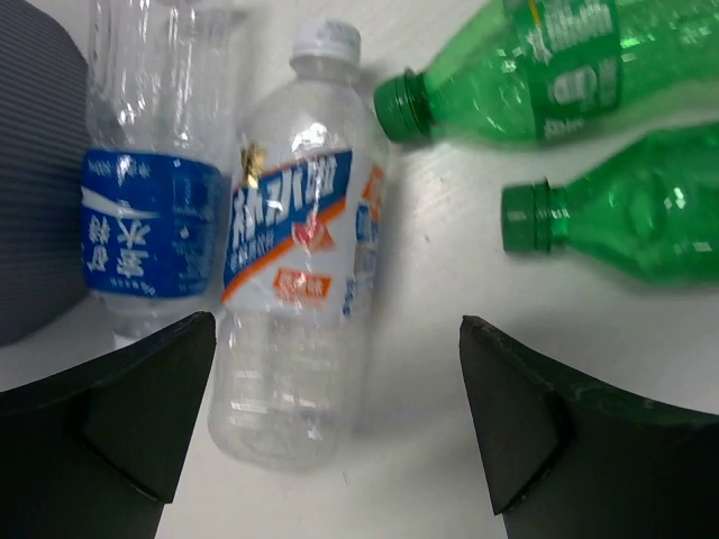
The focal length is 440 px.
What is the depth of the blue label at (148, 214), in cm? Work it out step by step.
Physical size ≈ 6.8 cm
Edge pixels: (142, 297), (154, 154)
Size in the image = √((154 − 142)² + (297 − 154)²) = 144 px
Depth = focal length × physical size / size in the image = 440 × 6.8 / 144 = 20.8 cm
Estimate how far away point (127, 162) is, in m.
0.201
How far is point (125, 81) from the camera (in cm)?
23.4
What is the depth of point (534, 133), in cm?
18.8
